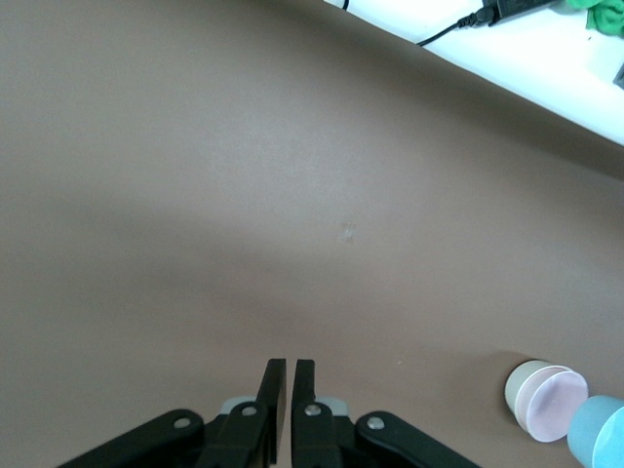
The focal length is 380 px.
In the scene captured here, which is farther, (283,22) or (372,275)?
(372,275)

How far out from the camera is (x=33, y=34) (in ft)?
1.489

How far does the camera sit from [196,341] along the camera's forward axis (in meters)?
0.535

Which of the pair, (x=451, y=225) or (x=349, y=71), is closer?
(x=349, y=71)

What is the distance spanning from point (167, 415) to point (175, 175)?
17.14 inches

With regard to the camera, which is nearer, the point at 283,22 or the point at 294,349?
the point at 283,22

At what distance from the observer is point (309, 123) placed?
51.4cm

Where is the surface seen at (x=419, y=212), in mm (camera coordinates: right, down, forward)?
(153, -38, 554)

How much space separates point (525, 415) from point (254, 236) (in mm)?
484

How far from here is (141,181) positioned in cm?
49.5

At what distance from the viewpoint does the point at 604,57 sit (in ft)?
1.833

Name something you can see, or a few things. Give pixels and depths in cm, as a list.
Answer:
- white bowl (521, 384): 58.1 cm

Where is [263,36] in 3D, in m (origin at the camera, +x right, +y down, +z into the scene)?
(-0.067, -0.263, 0.489)

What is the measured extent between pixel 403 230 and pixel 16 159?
1.703 ft

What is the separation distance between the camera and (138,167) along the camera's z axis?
1.613ft

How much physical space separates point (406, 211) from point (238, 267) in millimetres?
254

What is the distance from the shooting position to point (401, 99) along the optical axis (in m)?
0.526

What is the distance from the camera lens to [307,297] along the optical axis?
54.9cm
